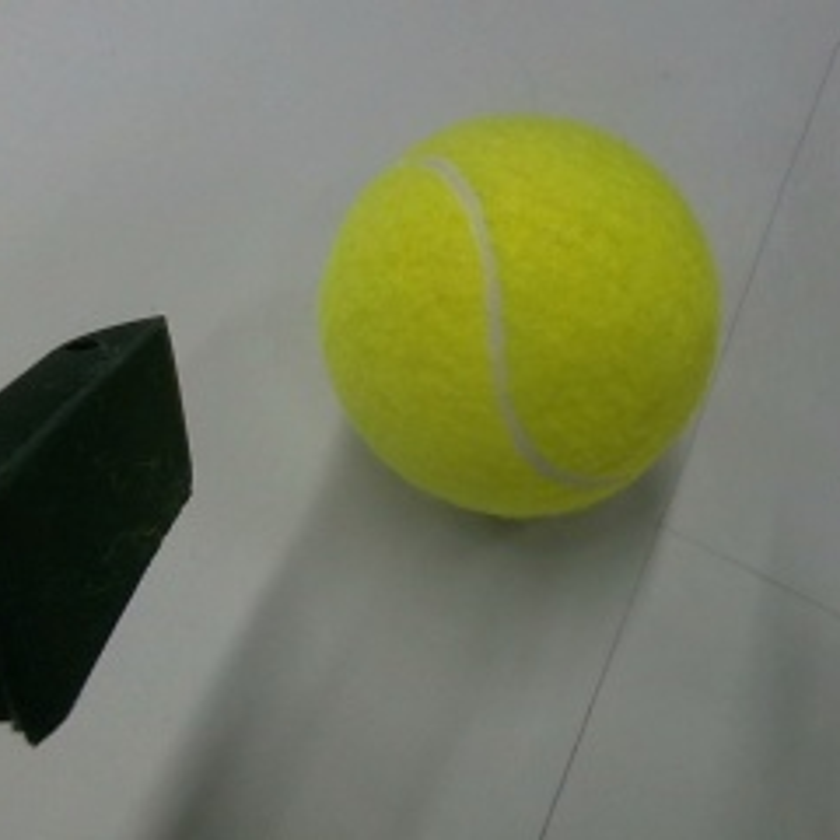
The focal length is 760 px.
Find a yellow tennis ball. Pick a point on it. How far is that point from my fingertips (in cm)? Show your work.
Where the fingertips would meet: at (505, 387), depth ≈ 10.8 cm
Yellow tennis ball: at (519, 299), depth ≈ 10.1 cm
Ahead = object depth - fingertip depth = 10.1 - 10.8 = -0.7 cm
Right of the fingertips ≈ 0.2 cm
Down from the fingertips ≈ -1.1 cm
Total distance = sqrt(ahead^2 + right^2 + down^2) = sqrt((-0.7)^2 + 0.2^2 + (-1.1)^2) = 1.3 cm
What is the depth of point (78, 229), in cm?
16.8
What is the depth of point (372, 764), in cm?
12.5
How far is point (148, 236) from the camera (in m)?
0.170
